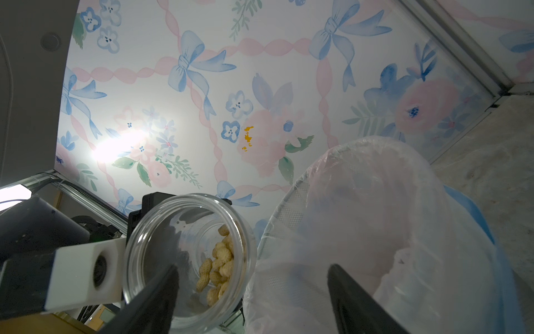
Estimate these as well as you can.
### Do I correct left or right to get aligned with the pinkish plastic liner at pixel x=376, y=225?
For alignment with the pinkish plastic liner at pixel x=376, y=225, the direction of travel is right.

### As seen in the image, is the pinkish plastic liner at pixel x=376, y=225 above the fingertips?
Yes.

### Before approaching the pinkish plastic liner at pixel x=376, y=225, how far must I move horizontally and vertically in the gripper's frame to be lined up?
To center the pinkish plastic liner at pixel x=376, y=225 on the tool axis, the gripper moves 19.9 cm right and 13.2 cm down.

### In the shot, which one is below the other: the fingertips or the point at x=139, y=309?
In the shot, the point at x=139, y=309 is below the fingertips.

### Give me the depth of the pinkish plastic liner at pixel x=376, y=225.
From where the picture was taken, the pinkish plastic liner at pixel x=376, y=225 is about 31.1 cm away.

